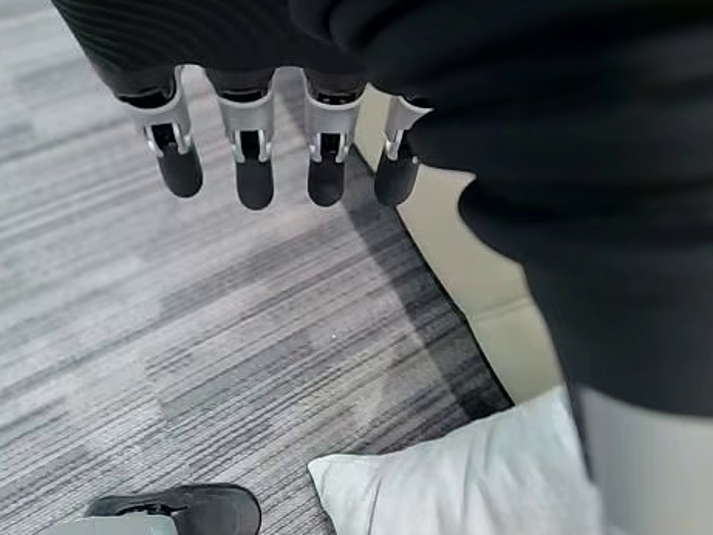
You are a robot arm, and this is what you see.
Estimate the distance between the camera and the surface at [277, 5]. 8 centimetres
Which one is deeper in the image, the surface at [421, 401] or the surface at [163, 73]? the surface at [421, 401]
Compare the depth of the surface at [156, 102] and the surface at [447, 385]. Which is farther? the surface at [447, 385]
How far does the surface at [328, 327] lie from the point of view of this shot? 59 centimetres
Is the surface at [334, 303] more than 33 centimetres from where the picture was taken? yep
